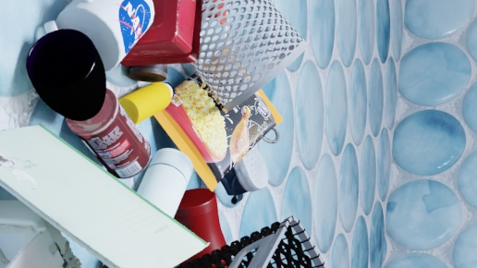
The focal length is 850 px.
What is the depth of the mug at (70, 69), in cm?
100.9
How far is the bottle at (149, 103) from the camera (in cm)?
122.9
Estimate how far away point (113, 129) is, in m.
1.067
